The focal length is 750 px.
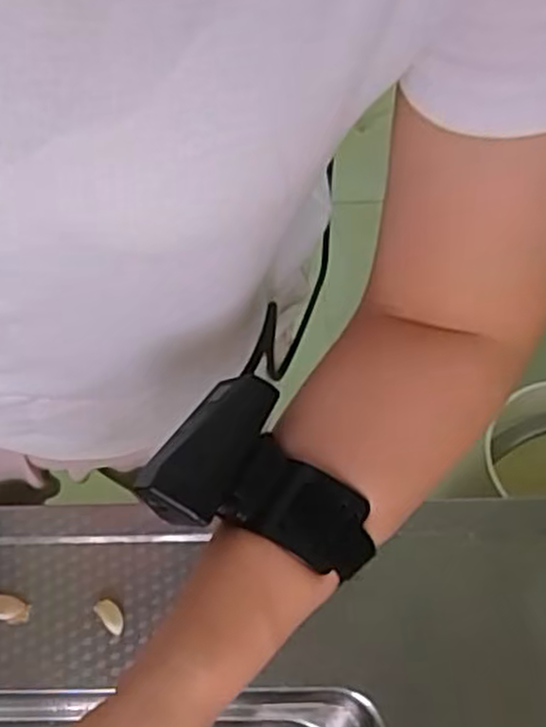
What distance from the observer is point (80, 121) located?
0.721ft

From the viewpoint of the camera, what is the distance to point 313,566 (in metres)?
0.301

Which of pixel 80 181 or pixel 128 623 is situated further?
pixel 128 623

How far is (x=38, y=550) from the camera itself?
19.30 inches

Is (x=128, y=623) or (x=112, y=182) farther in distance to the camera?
(x=128, y=623)

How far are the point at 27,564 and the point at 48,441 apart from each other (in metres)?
0.115

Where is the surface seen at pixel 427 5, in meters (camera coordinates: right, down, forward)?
(0.037, -0.091, 0.228)

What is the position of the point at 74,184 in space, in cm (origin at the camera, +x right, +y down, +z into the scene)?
(-6.2, -5.3, 23.5)

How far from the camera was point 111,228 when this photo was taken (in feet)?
0.832

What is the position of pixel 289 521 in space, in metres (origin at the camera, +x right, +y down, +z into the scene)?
(0.005, 0.065, 0.301)

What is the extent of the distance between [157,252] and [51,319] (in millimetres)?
64

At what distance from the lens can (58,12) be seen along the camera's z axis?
7.89 inches

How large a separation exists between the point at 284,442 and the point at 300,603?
70mm

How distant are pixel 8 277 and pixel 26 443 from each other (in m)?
0.178

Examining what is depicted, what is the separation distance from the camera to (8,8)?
0.654 ft

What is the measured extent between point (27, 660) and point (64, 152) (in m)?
0.366

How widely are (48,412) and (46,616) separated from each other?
0.552 ft

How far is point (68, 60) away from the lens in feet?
0.682

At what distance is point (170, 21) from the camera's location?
0.203 m

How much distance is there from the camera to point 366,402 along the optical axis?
1.058 ft
